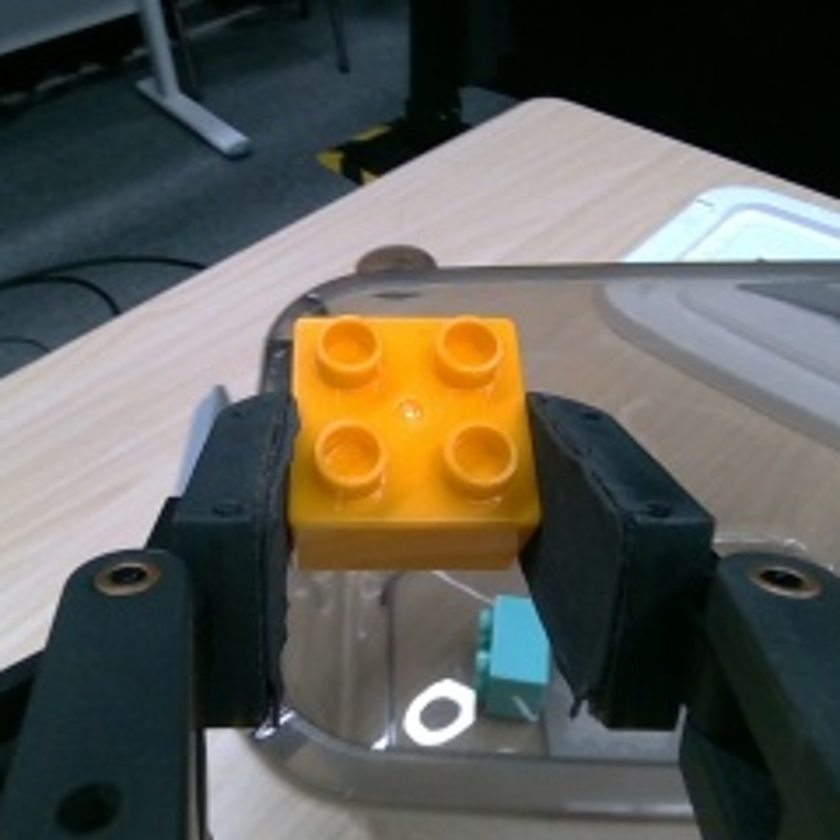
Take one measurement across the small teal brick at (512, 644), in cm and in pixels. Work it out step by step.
Physical size ≈ 4.4 cm
Edges: (512, 596), (512, 719)
Size in the image = 719 − 596 = 123 px
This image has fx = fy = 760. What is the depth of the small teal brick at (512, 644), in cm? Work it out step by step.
Depth = focal length × physical size ÷ size in the image = 760 × 4.4 ÷ 123 = 27.2 cm
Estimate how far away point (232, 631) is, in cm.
7.3
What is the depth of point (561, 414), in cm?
9.8
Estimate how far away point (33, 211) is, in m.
1.713
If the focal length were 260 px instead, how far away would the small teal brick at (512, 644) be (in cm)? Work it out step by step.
Depth = focal length × physical size ÷ size in the image = 260 × 4.4 ÷ 123 = 9.3 cm
